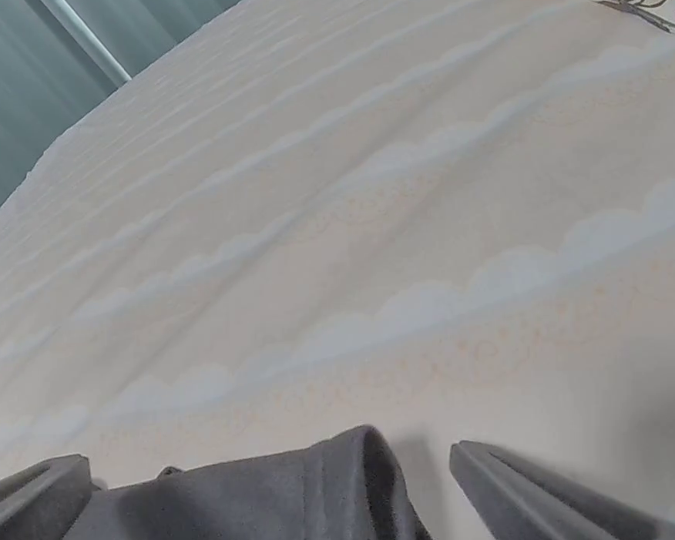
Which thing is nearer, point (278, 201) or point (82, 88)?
point (278, 201)

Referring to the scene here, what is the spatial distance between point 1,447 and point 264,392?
18.3cm

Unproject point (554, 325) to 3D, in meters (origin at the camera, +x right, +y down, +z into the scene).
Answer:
(0.057, 0.014, 0.101)

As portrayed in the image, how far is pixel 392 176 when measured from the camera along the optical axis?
0.544ft

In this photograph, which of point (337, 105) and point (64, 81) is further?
point (64, 81)

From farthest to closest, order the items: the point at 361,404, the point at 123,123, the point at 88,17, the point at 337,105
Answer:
1. the point at 88,17
2. the point at 123,123
3. the point at 337,105
4. the point at 361,404

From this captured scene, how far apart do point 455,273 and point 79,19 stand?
162.2cm

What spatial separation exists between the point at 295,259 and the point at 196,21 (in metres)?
1.43

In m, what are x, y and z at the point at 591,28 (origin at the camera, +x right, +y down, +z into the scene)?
(0.133, -0.118, 0.169)

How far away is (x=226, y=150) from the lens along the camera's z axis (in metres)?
0.27

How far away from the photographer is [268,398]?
0.12 metres

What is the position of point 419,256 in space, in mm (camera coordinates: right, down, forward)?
(28, -5, 135)

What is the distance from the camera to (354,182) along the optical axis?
0.574 feet

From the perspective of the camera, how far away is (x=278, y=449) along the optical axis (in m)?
0.11

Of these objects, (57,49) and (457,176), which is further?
(57,49)

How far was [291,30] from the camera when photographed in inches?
16.31

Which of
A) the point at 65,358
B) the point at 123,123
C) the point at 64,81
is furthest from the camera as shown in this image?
the point at 64,81

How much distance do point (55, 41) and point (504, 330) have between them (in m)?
1.72

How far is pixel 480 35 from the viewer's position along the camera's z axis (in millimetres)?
213

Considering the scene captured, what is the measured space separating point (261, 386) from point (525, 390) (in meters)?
0.08

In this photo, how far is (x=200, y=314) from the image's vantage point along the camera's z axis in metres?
0.16

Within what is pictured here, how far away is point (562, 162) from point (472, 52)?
108 mm

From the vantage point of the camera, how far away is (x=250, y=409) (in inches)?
4.91
